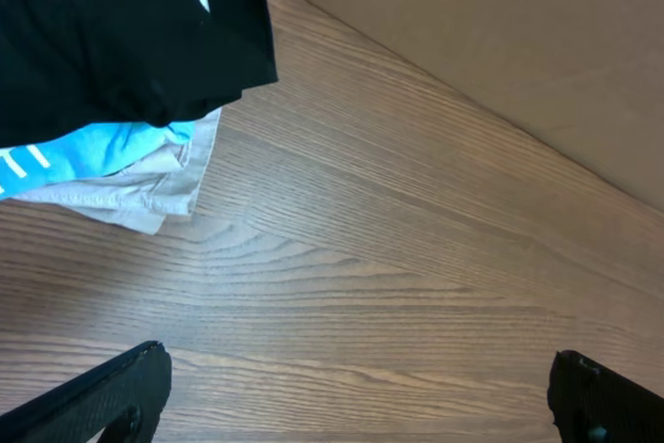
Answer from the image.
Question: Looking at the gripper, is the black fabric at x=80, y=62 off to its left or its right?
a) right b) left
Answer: b

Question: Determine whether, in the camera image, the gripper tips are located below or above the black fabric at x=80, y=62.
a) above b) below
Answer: b

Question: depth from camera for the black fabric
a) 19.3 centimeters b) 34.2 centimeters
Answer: a

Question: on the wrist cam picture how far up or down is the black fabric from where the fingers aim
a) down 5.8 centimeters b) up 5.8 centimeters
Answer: b

